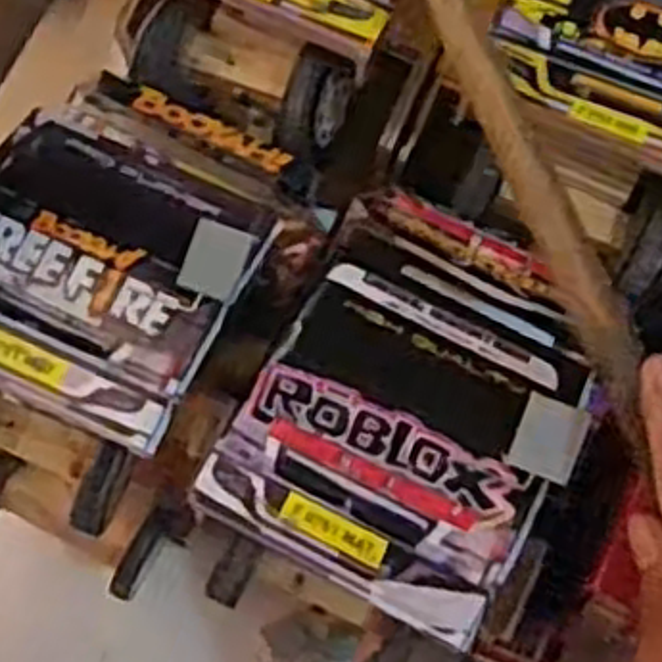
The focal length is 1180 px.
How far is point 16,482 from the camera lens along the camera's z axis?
23.95 inches

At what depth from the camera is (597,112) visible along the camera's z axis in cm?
41.1

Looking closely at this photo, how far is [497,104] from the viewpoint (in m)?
0.369

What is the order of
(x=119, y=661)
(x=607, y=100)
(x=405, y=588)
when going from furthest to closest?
(x=119, y=661) → (x=607, y=100) → (x=405, y=588)

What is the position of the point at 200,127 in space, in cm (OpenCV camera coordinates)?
(-5.1, -8.0, 46.0)

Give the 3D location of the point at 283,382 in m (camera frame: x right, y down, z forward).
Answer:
(-0.016, 0.017, 0.390)

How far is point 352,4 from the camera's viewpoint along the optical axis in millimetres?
415

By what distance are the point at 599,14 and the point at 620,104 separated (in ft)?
0.122

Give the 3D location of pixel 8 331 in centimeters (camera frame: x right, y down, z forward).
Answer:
(-10.6, 0.0, 38.4)

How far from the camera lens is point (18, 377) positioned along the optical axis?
1.246ft

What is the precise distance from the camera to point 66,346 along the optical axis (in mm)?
387

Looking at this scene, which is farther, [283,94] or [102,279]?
[283,94]

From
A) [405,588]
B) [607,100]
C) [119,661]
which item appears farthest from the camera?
[119,661]

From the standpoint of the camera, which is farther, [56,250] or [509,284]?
[509,284]

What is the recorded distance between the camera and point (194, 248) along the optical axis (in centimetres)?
39.3

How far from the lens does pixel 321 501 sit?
382 millimetres

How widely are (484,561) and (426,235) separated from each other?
13.3 cm

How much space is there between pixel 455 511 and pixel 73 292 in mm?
145

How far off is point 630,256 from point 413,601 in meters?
0.164

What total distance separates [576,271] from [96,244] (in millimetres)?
158

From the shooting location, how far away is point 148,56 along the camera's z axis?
471mm

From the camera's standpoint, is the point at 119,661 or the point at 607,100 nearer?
the point at 607,100

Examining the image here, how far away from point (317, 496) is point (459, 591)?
54mm
